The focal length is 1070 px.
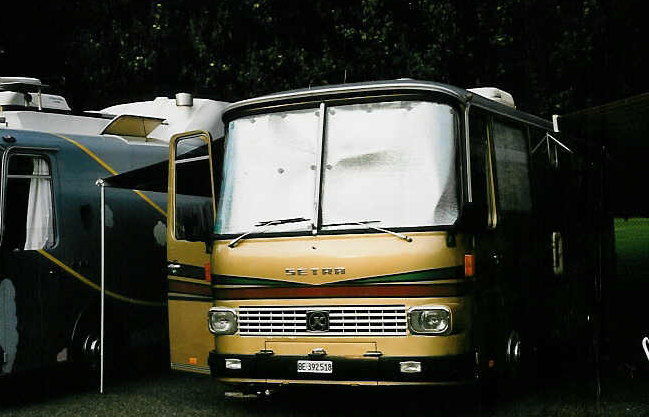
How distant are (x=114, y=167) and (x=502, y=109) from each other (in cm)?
440

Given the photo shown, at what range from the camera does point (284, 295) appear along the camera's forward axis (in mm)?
8805

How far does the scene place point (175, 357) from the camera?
10317mm

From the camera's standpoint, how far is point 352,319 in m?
8.57

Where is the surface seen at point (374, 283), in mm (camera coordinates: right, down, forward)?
(398, 597, 8506)

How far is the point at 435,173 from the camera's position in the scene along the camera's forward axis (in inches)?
338

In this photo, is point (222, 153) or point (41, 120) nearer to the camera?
point (222, 153)

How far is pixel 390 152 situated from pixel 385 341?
1537 millimetres

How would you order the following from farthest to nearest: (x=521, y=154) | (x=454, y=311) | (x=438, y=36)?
(x=438, y=36) > (x=521, y=154) > (x=454, y=311)

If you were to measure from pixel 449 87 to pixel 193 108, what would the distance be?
17.2ft

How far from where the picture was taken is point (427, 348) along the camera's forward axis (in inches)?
329

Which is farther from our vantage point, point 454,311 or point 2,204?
point 2,204

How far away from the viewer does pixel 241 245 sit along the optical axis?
9016 mm

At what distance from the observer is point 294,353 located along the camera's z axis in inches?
343

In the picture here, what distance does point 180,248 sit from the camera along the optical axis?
403 inches

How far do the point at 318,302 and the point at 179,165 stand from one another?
231 cm

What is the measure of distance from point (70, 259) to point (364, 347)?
12.5ft

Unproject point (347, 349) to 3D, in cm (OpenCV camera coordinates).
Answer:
(18, 113, 855)

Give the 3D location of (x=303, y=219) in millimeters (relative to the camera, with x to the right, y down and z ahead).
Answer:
(-174, 91, 8845)

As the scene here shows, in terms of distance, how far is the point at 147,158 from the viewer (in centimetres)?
1232

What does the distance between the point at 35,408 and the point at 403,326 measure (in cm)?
400

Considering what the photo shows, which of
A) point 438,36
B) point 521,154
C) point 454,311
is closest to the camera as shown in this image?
point 454,311

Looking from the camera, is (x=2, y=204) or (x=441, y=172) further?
(x=2, y=204)
